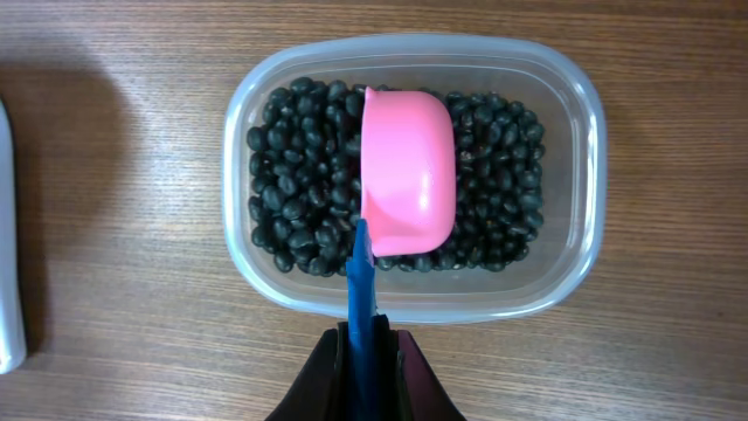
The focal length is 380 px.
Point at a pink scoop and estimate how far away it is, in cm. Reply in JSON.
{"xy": [409, 183], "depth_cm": 13.6}
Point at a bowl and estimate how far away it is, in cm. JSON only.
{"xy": [465, 63], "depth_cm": 16.0}
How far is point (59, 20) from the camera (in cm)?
24.4
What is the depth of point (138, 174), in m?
0.244
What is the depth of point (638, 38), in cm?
21.5
